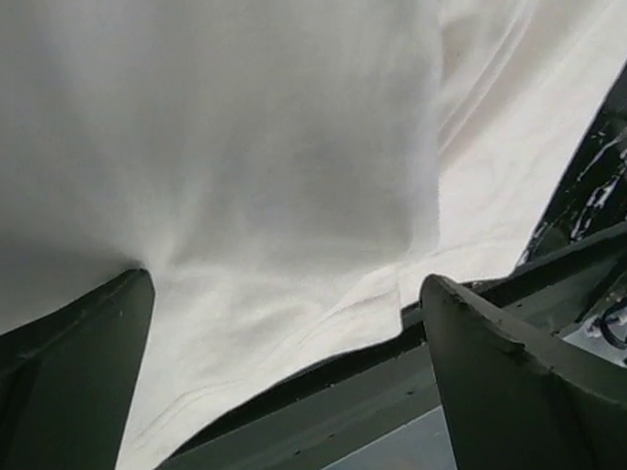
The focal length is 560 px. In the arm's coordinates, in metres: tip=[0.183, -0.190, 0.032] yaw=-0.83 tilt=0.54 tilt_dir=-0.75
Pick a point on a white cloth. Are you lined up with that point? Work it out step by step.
White cloth: at (230, 76)
Going straight down, the gripper lands at: (272, 264)
Offset right in the picture ≈ -0.004 m
Offset up in the picture ≈ 0.056 m
Picture right, in the arm's axes = (cos(yaw), sin(yaw)) = (cos(-0.83), sin(-0.83)) = (0.675, -0.738)
Picture up, in the arm's axes = (-sin(yaw), cos(yaw)) = (0.738, 0.675)
Move = offset right · picture right + offset up · picture up = -0.004 · (0.675, -0.738) + 0.056 · (0.738, 0.675) = (0.039, 0.041) m
Target = tip + move = (0.183, -0.190) + (0.039, 0.041) = (0.222, -0.149) m
Distance to move = √(0.039² + 0.041²) = 0.057 m
Lined up (within 0.02 m)? 0.057 ≥ 0.02, so no
